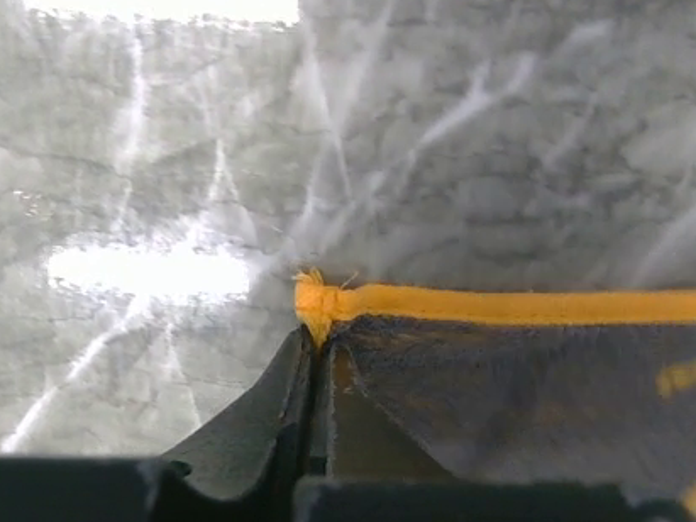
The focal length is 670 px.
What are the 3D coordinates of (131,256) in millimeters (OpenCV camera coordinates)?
(-48, -1, 146)

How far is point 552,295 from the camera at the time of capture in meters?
0.147

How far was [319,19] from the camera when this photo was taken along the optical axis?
0.128 metres

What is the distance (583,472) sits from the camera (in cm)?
16.0

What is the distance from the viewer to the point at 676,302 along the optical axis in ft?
0.478

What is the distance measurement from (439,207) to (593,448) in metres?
0.071

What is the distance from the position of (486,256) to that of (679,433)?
6.5 cm

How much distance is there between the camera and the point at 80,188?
0.141 metres

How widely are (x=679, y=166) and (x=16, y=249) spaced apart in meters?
0.144

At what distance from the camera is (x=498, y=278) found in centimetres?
14.6

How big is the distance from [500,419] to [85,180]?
4.25 inches

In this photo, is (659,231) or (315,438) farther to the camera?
(659,231)

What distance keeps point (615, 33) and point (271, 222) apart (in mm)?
78

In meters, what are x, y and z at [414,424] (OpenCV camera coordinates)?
(0.016, 0.039, 0.158)

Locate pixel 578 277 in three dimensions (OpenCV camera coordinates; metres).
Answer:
(0.051, 0.004, 0.145)

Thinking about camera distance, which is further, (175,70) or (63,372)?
(63,372)

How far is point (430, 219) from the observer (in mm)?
142

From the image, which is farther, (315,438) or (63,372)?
(63,372)

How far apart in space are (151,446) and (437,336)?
76 mm

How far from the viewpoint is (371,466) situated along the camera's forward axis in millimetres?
78

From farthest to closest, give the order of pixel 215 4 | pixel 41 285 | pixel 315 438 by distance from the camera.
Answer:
pixel 41 285 → pixel 215 4 → pixel 315 438

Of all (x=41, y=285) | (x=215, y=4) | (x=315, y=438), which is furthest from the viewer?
(x=41, y=285)

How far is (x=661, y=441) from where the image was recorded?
15.7 cm
